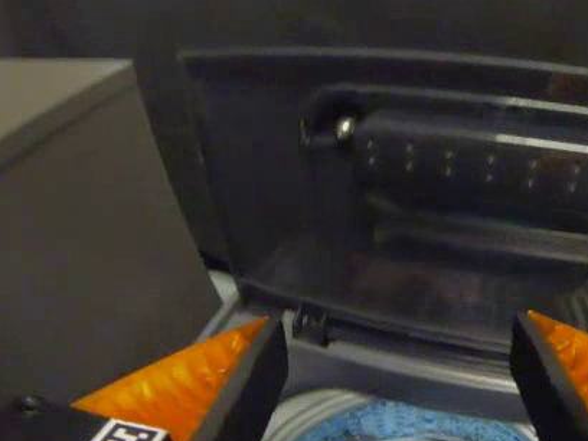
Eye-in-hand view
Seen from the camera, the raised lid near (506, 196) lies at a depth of 7.8 inches.
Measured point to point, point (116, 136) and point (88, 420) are 9.3 inches apart.
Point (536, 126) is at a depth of 6.9 inches.
